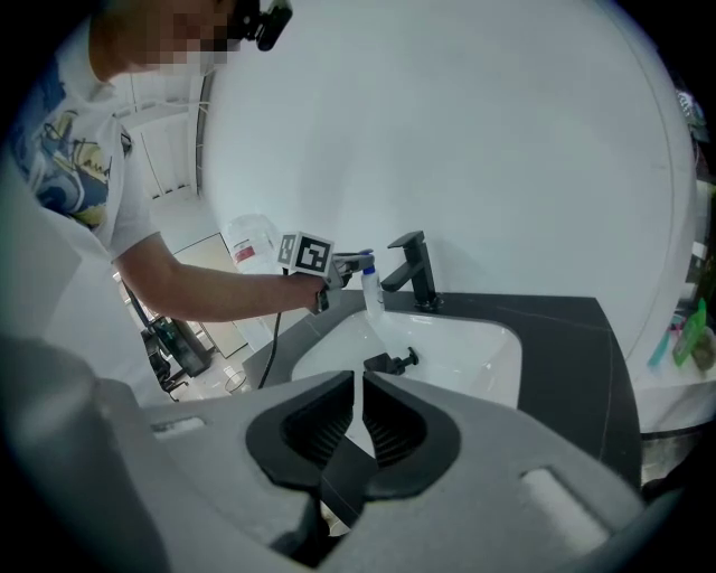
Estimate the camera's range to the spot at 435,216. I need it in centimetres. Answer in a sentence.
Seen from the camera, the spot at 435,216 lies at a depth of 35.4 cm.

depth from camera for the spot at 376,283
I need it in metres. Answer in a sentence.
In camera coordinates, the spot at 376,283 has a depth of 0.404 m.

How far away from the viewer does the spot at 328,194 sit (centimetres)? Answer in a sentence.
The spot at 328,194 lies at roughly 51.9 cm from the camera.

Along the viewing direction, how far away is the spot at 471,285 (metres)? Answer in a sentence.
In this image, the depth of the spot at 471,285 is roughly 0.373 m.

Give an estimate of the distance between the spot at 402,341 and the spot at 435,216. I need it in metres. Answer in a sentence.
The actual distance between the spot at 402,341 and the spot at 435,216 is close to 0.327 m.

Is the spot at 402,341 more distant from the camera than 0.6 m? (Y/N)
N

